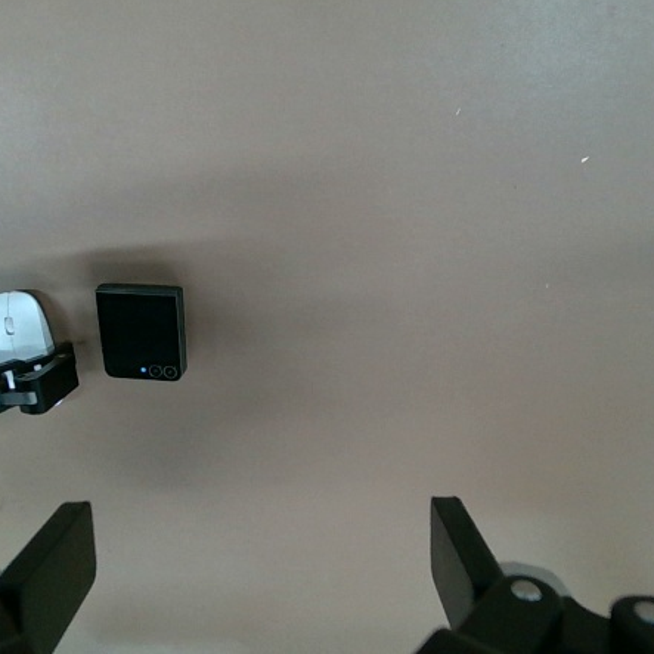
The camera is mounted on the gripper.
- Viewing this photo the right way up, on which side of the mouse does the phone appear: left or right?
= right
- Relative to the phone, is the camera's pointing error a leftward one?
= no
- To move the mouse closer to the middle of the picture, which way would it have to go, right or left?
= right
